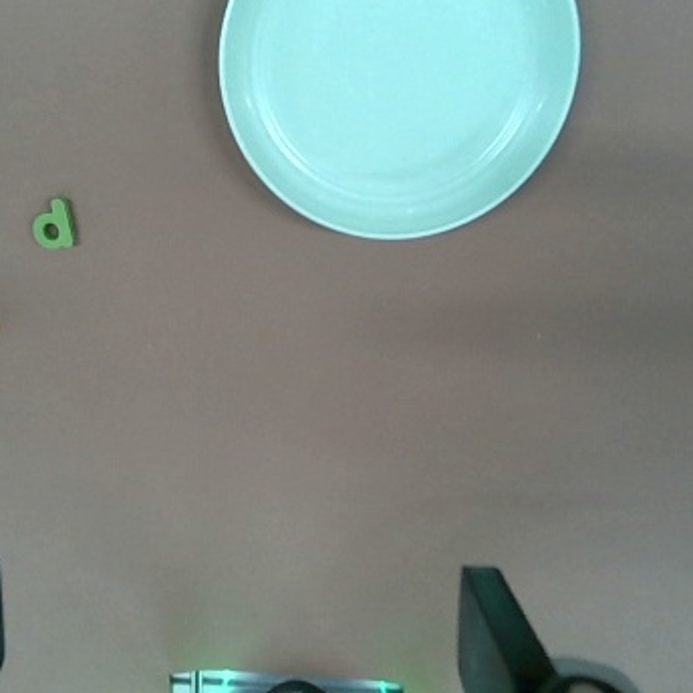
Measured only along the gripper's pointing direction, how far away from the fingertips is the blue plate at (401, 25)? 11.8in
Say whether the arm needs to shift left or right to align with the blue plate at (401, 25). right
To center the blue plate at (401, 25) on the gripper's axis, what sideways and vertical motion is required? 3.1in to the right, 7.2in up
